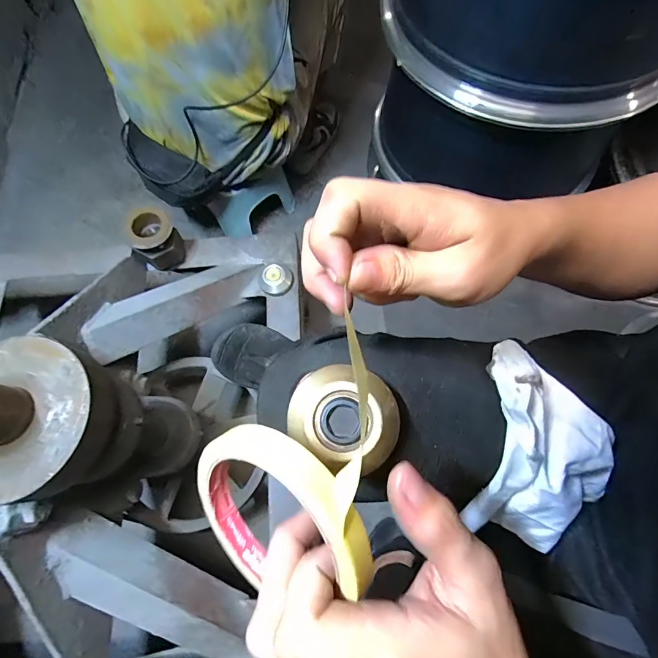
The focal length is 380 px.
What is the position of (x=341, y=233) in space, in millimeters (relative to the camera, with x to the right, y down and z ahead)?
(6, -42, 168)

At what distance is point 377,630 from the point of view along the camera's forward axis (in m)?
0.139

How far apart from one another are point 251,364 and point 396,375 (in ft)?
1.313

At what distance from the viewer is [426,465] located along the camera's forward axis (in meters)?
0.248

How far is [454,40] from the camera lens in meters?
0.506

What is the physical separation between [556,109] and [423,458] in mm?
545

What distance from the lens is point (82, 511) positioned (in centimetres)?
50.8

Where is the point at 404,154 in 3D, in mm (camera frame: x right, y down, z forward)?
(151, -347, 761)

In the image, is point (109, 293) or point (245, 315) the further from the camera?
point (245, 315)

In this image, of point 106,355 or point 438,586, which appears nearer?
point 438,586

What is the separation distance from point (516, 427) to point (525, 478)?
0.058 m

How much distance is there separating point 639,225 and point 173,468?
633mm

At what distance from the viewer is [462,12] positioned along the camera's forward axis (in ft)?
1.544

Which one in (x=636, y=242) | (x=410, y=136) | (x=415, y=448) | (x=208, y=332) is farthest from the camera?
(x=208, y=332)

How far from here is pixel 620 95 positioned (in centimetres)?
52.7

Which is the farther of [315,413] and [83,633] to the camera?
[83,633]

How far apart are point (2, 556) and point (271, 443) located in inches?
17.16

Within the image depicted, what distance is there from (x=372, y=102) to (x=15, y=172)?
105.0cm

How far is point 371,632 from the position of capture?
0.454 ft

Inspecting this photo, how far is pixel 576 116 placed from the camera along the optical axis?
53.6 cm

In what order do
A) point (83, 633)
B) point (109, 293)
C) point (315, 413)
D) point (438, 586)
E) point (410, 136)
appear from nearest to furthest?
point (438, 586), point (315, 413), point (83, 633), point (109, 293), point (410, 136)

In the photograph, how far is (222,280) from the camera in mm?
677

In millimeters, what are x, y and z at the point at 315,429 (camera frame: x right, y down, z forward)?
(-7, 55, 211)
